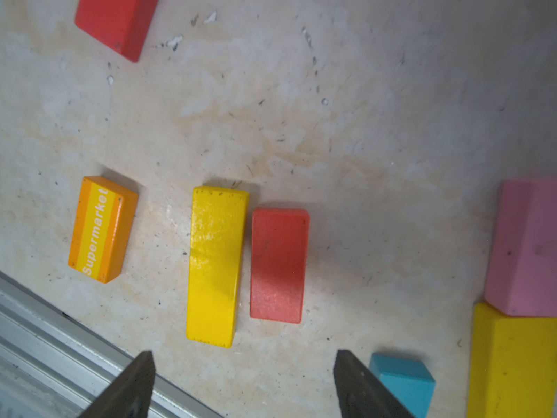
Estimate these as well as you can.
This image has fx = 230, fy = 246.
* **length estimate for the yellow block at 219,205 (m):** 0.089
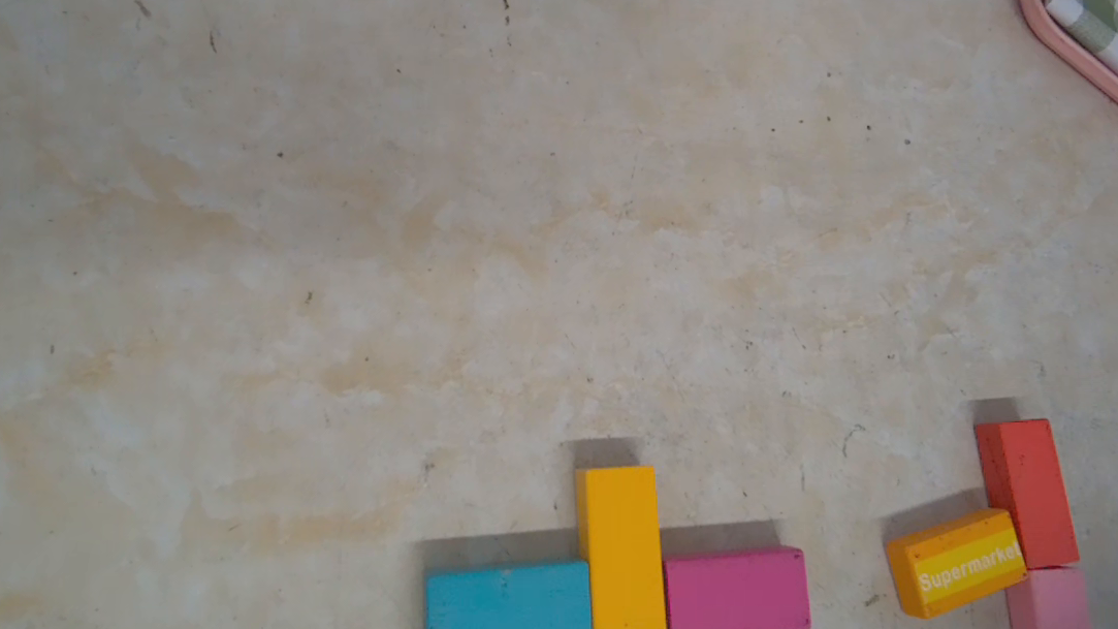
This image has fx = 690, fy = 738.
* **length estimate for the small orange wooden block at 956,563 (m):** 0.058
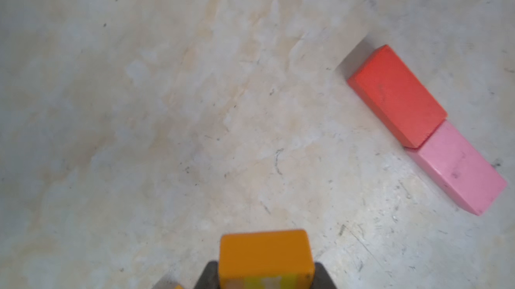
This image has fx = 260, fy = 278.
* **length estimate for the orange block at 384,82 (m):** 0.059
